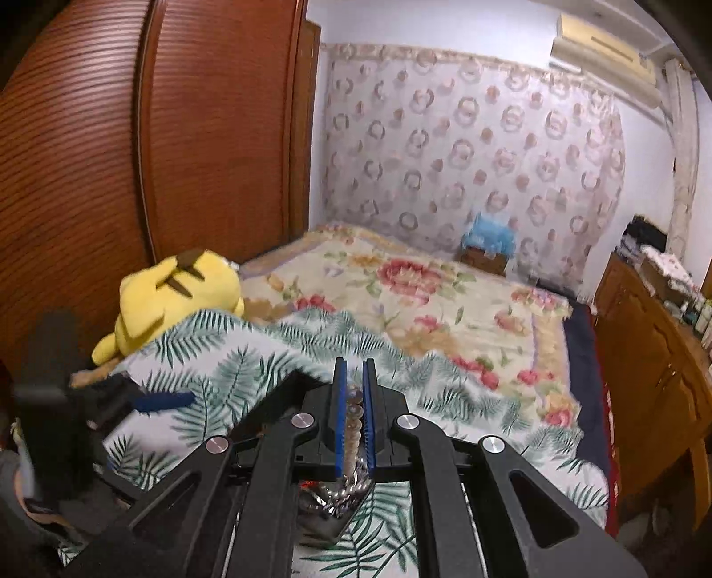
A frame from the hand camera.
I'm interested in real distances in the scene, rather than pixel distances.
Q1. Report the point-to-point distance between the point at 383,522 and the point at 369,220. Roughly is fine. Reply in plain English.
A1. The actual distance between the point at 383,522 and the point at 369,220 is close to 7 feet.

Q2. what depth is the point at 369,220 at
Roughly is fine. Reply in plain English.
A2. The distance from the camera to the point at 369,220 comes out to 7 feet.

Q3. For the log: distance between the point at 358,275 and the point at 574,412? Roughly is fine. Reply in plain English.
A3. The distance from the point at 358,275 to the point at 574,412 is 3 feet.

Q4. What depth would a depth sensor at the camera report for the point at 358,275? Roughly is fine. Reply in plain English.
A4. The distance between the lens and the point at 358,275 is 4 feet.

